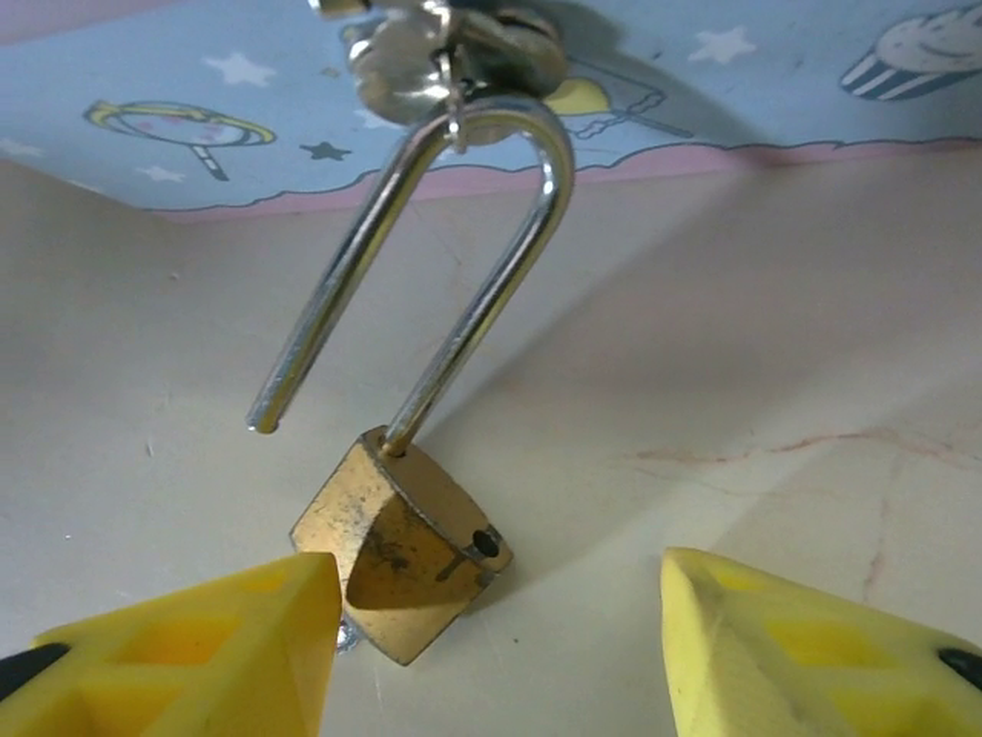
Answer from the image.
<question>how should u move the fingers to reach the pale blue cartoon box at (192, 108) (side, height, depth)
I need it in cm.</question>
<answer>Left 4.0 centimeters / up 6.8 centimeters / forward 1.5 centimeters.</answer>
<question>Along the hand's own axes, what displacement gets it to the shackle (cm)?</question>
<answer>Left 0.2 centimeters / up 6.8 centimeters / back 0.1 centimeters.</answer>
<question>In your own frame, how far and which ways do you need to move to touch the padlock at (418, 548) (cm)?</question>
<answer>Left 1.2 centimeters / up 0.6 centimeters / forward 0.2 centimeters.</answer>
